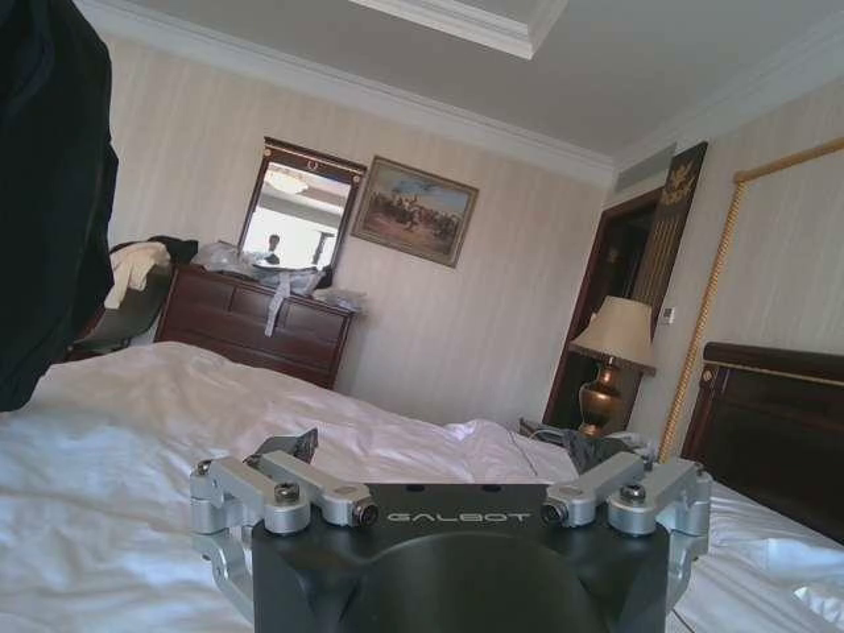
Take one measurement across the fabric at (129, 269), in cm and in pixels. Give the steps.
Physical span ~ 28.2 cm
Opposite edges: (116, 250), (143, 288)
Span in the image = sqrt((143 - 116)**2 + (288 - 250)**2) = 47 px
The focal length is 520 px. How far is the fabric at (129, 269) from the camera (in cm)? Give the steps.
Distance = focal length * physical span / span in the image = 520 * 28.2 / 47 = 312.0 cm
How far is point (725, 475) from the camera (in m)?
1.90
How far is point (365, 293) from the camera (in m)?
3.81
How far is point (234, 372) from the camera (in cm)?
168.0
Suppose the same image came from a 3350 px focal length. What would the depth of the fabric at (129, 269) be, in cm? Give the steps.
Distance = focal length * physical span / span in the image = 3350 * 28.2 / 47 = 2010.0 cm
